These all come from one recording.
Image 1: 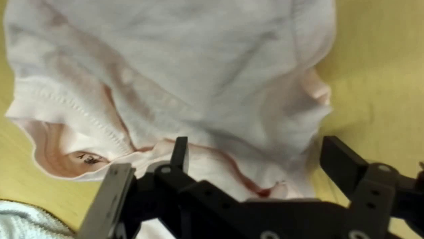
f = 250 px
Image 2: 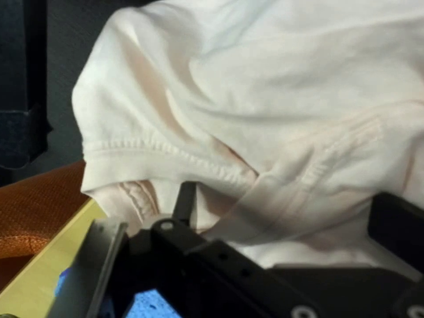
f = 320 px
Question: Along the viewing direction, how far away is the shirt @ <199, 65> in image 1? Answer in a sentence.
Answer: Its depth is about 0.153 meters.

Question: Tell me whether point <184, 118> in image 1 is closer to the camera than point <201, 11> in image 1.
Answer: no

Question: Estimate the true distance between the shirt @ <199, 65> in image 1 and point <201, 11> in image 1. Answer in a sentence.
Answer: The distance is about 0.031 meters.

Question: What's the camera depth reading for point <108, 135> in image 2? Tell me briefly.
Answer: 0.164 meters.

